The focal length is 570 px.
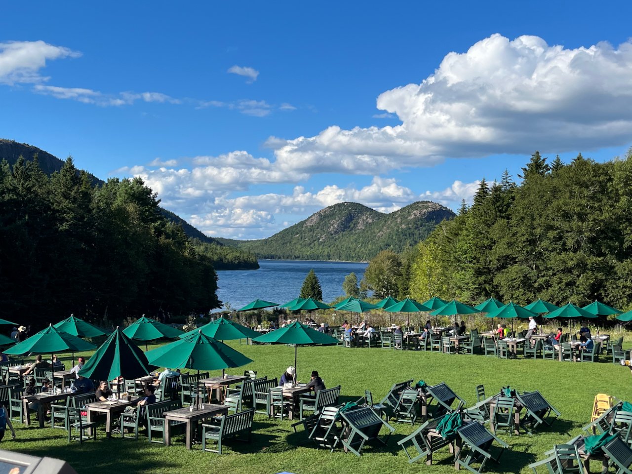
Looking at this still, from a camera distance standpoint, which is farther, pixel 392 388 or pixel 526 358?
pixel 526 358

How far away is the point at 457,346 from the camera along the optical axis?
2619 centimetres

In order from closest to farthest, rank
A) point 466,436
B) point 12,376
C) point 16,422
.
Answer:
point 466,436, point 16,422, point 12,376

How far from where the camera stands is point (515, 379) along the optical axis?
18688 millimetres

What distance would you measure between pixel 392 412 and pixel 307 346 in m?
16.3

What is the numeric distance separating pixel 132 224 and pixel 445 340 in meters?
37.7

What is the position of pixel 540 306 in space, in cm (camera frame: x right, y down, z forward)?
(1045, 325, 2662)

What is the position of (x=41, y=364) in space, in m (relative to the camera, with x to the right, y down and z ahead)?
(-8.76, 4.06, 18.31)

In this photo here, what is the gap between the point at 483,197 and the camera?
61.9 metres

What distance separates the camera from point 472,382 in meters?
18.2

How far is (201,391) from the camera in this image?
15.4 m

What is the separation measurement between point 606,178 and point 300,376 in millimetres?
33479

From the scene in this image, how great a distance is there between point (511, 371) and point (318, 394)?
34.5 ft

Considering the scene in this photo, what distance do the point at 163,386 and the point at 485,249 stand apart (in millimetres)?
43020

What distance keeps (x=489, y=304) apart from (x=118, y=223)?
115ft

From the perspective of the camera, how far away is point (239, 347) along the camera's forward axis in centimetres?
2839

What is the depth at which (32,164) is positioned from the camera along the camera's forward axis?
44.9m

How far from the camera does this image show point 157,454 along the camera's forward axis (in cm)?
1077

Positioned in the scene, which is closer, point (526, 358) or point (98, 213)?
point (526, 358)

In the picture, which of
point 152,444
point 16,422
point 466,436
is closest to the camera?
point 466,436

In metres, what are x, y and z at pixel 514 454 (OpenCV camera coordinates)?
(3.71, 4.07, 10.73)

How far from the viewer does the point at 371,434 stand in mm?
11234
